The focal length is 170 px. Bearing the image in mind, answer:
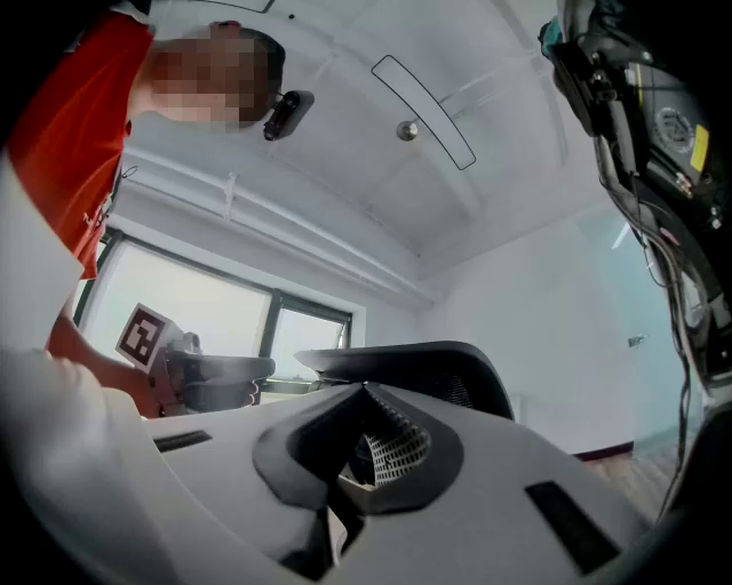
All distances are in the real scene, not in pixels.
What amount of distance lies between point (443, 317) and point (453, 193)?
1.862m

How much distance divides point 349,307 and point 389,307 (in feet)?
1.957

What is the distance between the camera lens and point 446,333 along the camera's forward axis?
2.211 m

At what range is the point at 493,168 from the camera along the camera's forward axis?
1.775 m

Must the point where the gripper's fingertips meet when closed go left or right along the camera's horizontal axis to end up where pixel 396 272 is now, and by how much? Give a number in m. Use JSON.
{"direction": "right", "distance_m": 0.325}

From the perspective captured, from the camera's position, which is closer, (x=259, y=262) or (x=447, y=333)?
(x=259, y=262)

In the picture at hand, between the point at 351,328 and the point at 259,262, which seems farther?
the point at 351,328

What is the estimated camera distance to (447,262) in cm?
260.5

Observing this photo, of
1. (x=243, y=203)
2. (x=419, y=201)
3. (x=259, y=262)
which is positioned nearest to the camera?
(x=243, y=203)

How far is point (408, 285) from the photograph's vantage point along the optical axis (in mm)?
2017

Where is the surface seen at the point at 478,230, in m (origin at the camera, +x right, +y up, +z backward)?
(1.730, 0.959, -2.315)

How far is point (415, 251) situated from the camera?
3.173m

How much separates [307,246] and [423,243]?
243.1 cm

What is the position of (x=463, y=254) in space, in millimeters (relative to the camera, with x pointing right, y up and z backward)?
(1488, 582, -2415)

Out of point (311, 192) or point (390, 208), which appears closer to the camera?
point (311, 192)

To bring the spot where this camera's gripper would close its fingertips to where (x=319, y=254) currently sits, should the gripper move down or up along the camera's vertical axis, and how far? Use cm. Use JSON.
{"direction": "up", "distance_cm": 39.7}

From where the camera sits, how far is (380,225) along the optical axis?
107.22 inches

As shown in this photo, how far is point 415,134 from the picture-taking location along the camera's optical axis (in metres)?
1.440

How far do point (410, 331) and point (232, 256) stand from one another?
2323mm

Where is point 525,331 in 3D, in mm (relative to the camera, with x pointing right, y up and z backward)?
(1727, -434, -1462)

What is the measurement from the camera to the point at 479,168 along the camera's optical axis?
183.6cm

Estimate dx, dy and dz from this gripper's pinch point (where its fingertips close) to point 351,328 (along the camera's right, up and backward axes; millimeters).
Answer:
(-175, -391, -1959)

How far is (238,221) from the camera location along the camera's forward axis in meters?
1.138

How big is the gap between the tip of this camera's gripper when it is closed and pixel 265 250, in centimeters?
171.2

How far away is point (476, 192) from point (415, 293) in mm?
1835

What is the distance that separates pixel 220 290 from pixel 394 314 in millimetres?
2030

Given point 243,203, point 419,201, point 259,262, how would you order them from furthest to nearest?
point 419,201 > point 259,262 > point 243,203
